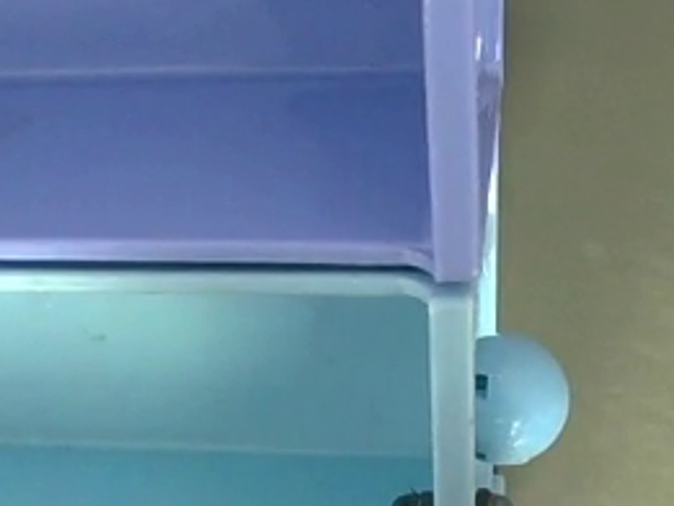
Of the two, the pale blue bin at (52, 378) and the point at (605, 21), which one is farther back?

The pale blue bin at (52, 378).

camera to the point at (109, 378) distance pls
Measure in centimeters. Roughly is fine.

19 cm.

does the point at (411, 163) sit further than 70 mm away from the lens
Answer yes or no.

Yes.

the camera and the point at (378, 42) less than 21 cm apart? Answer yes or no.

Yes.

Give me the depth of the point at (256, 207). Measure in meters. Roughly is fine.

0.11 m.

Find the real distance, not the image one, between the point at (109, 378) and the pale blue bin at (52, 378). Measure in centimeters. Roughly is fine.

1 cm.

